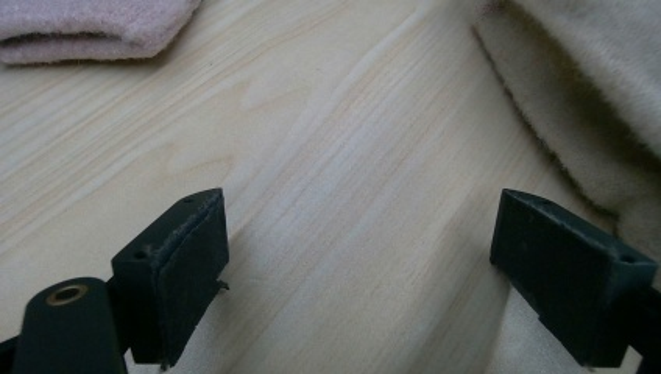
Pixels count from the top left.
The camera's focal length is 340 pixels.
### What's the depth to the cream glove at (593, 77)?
10.5 centimeters.

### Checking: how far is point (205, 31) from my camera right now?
15.1 centimeters.

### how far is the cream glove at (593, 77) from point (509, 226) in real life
6.2 centimeters.

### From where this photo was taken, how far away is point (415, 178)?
11.5 centimeters.

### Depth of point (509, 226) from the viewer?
8.4 centimeters.

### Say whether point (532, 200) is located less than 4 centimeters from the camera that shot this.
No.

